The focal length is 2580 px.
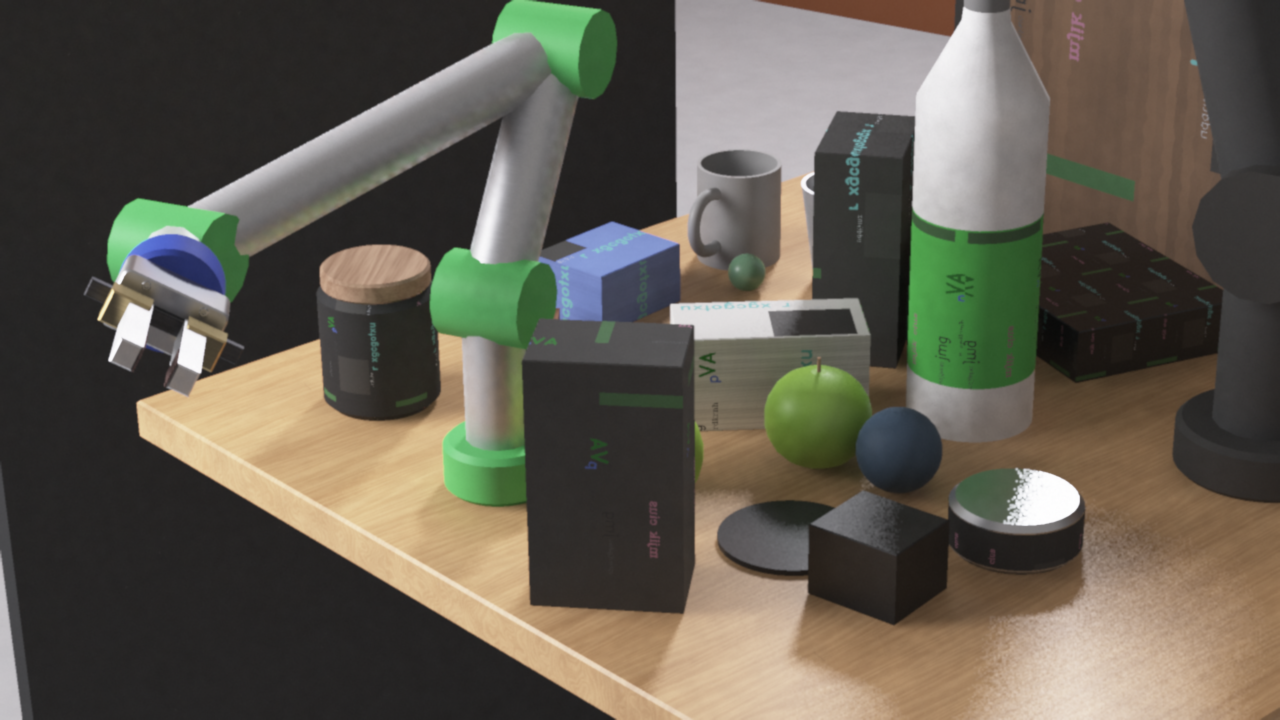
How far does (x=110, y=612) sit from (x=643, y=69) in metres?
0.689

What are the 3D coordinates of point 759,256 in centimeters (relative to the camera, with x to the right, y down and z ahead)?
(9.5, -8.2, 204.7)

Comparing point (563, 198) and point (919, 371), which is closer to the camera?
point (919, 371)

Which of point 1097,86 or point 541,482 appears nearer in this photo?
point 541,482

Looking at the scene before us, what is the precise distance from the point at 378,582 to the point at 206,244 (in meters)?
0.867

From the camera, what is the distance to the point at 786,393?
1.704 m

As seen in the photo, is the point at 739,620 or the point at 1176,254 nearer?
the point at 739,620

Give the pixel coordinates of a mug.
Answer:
[736,207]

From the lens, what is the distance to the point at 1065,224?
7.583ft

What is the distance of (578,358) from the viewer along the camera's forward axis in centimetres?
149.9

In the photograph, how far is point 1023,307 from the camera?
1734 millimetres

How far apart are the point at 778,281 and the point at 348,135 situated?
1.746ft

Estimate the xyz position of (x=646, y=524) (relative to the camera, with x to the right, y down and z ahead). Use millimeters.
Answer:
(4, 98, 1532)

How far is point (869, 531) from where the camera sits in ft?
5.070

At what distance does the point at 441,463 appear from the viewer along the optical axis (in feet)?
5.721

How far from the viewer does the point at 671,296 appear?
6.507ft

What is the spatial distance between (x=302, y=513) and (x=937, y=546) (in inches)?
16.99

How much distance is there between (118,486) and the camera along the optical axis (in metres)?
2.108
